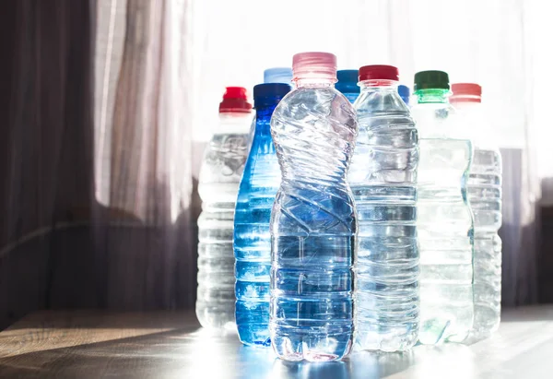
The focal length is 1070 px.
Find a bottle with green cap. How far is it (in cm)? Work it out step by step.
Position in the image: (442, 215)
Opposite edges: (435, 71), (450, 340)
Span in pixels = sqrt((450 - 435)^2 + (340 - 71)^2) = 269 px
Real span ≈ 22.6 cm
Depth = focal length * real span / span in pixels = 1070 * 22.6 / 269 = 89.9 cm
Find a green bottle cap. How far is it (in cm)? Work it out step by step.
Position in the image: (431, 80)
Opposite edges: (415, 80), (448, 80)
Span in pixels = 448 - 415 = 33 px
Real span ≈ 2.7 cm
Depth = focal length * real span / span in pixels = 1070 * 2.7 / 33 = 87.5 cm
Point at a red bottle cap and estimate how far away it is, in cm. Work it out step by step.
Position in the image: (379, 73)
Opposite edges: (359, 72), (398, 73)
Span in pixels = sqrt((398 - 359)^2 + (73 - 72)^2) = 39 px
Real span ≈ 3.0 cm
Depth = focal length * real span / span in pixels = 1070 * 3.0 / 39 = 82.3 cm
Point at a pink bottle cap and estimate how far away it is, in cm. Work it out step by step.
Position in the image: (314, 65)
Opposite edges: (292, 65), (335, 66)
Span in pixels = sqrt((335 - 292)^2 + (66 - 65)^2) = 43 px
Real span ≈ 3.1 cm
Depth = focal length * real span / span in pixels = 1070 * 3.1 / 43 = 77.1 cm
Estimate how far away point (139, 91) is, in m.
1.108
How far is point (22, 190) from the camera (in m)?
1.111
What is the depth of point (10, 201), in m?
1.110
